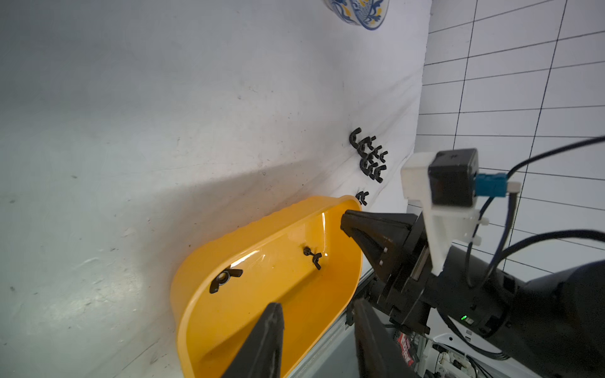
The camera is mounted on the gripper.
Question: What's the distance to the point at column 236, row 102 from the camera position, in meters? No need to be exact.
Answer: The point at column 236, row 102 sits about 0.21 meters away.

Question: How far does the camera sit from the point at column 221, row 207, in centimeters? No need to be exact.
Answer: Close to 22 centimeters.

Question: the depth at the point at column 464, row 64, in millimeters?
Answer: The depth is 546 millimeters.

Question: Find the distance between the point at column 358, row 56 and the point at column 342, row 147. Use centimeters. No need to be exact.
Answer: Estimated: 14 centimeters.

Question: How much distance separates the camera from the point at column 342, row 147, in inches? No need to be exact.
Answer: Its depth is about 14 inches.

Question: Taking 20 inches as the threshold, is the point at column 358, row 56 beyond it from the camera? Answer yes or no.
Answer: no

